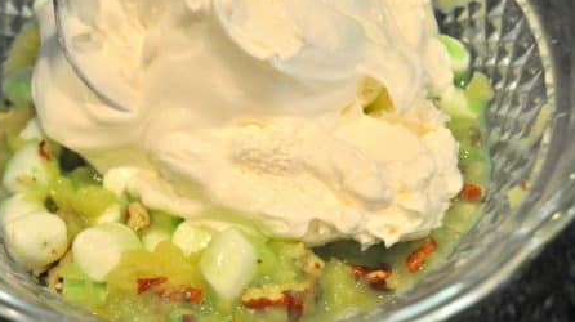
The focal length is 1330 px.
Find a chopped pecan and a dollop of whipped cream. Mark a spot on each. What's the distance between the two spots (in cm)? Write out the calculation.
Chopped pecan: pixel (277, 299), depth ~ 29.7 cm
Dollop of whipped cream: pixel (257, 72), depth ~ 29.9 cm
Difference across the image ~ 5.1 cm
Depth difference = 29.9 - 29.7 = 0.2 cm
Distance = sqrt(difference across the image**2 + depth difference**2) = sqrt(5.1**2 + 0.2**2) = 5.1 cm
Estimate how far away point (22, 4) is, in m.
0.364
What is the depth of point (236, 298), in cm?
30.0
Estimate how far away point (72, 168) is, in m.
0.333
